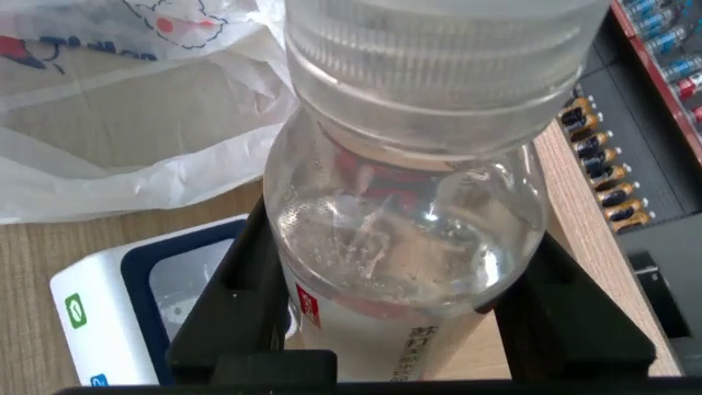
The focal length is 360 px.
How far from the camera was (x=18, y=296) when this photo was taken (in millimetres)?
205

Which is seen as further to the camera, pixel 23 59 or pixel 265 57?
pixel 265 57

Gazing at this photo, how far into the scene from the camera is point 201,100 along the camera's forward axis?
32.7cm

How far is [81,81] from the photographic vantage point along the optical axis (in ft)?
0.89

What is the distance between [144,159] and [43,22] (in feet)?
0.39

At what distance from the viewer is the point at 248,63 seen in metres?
0.37

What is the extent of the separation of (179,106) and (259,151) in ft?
0.31

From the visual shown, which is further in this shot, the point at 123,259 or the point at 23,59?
the point at 23,59

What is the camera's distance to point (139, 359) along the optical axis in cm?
18.9

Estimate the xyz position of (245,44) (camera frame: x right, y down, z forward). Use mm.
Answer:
(-108, -155, 368)

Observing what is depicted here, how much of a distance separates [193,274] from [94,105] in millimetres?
155

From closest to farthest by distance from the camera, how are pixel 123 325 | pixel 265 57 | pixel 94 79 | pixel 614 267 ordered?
1. pixel 123 325
2. pixel 614 267
3. pixel 94 79
4. pixel 265 57

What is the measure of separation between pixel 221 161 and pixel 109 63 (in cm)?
13.9

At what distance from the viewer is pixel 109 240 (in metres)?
0.25

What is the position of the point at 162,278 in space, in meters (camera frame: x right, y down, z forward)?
(-0.113, 0.050, 0.215)

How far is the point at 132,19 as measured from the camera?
310 mm

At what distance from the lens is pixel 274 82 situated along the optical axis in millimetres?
384

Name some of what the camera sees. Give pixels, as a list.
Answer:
- cap (439, 55)
